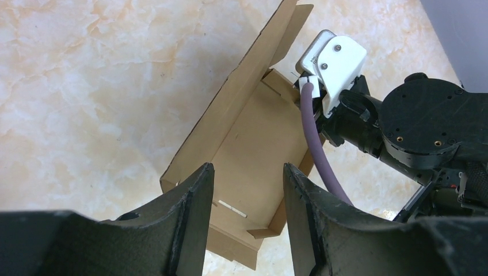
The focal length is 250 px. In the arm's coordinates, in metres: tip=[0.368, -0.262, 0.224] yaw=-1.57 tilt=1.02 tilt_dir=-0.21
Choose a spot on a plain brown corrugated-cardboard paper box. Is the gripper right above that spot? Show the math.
Plain brown corrugated-cardboard paper box: at (246, 137)
Spot straight below the gripper: (200, 168)
Error right in the image ≈ 0.066 m
Error up in the image ≈ 0.045 m
Image right, in the arm's axes = (cos(yaw), sin(yaw)) = (cos(-1.57), sin(-1.57)) = (0.001, -1.000)
Image up, in the arm's axes = (-sin(yaw), cos(yaw)) = (1.000, 0.001)
Move = error right * image right + error up * image up = 0.066 * (0.001, -1.000) + 0.045 * (1.000, 0.001) = (0.045, -0.066) m
Target = tip + move = (0.368, -0.262) + (0.045, -0.066) = (0.413, -0.328) m
Length of the move = sqrt(0.045^2 + (-0.066)^2) = 0.080 m
Lined up (within 0.02 m)? 0.080 >= 0.02, so no
